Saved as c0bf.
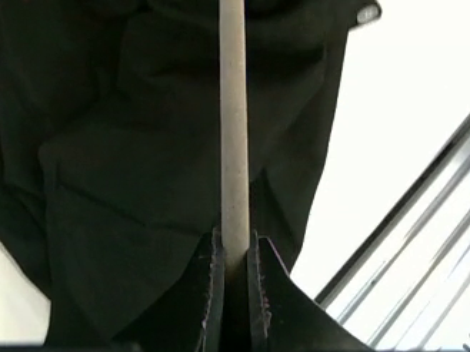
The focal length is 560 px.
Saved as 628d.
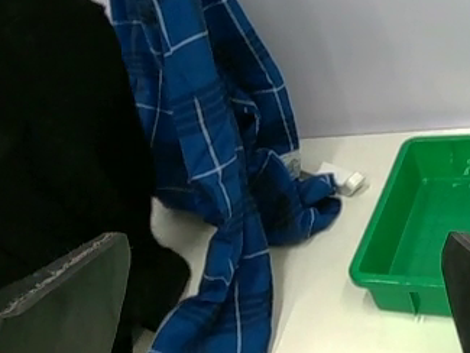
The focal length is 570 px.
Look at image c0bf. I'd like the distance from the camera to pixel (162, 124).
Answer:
about 29.8 centimeters
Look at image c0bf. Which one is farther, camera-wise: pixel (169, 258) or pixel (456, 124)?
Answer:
pixel (456, 124)
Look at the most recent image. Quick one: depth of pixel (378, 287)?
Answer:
about 55.1 centimeters
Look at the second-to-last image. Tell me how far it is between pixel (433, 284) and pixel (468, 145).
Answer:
about 13.5 centimeters
